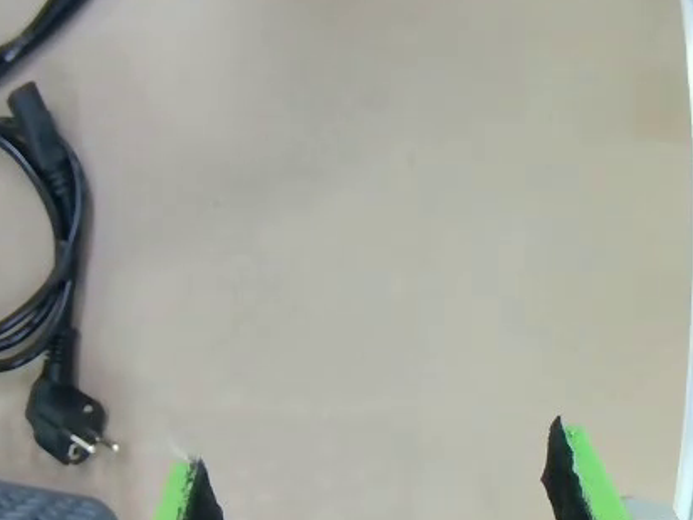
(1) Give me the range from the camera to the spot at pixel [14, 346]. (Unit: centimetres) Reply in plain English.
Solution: In this image, the depth of the spot at pixel [14, 346] is roughly 28.8 centimetres.
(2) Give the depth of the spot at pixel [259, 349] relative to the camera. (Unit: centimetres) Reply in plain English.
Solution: Relative to the camera, the spot at pixel [259, 349] sits at a depth of 29.8 centimetres.
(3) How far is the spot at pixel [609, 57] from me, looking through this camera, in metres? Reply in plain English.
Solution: The camera is separated from the spot at pixel [609, 57] by 0.298 metres.
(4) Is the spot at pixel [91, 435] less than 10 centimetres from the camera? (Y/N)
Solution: N
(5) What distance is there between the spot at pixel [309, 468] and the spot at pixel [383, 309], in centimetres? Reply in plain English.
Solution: The 3D distance between the spot at pixel [309, 468] and the spot at pixel [383, 309] comes to 9.0 centimetres.
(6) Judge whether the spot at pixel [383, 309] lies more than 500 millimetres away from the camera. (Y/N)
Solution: N
